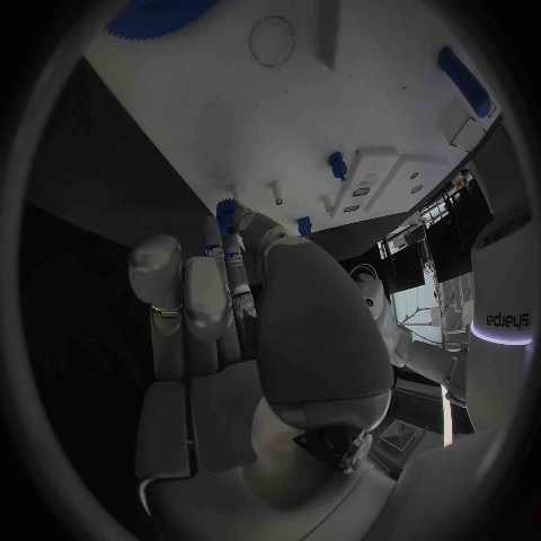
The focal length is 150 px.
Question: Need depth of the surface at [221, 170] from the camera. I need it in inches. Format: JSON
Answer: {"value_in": 4.5}

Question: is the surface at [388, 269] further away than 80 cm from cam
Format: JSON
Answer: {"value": true}

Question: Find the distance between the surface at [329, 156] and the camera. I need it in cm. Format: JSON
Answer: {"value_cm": 11.8}

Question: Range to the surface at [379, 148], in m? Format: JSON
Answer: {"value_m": 0.106}

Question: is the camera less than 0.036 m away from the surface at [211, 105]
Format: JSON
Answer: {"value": false}

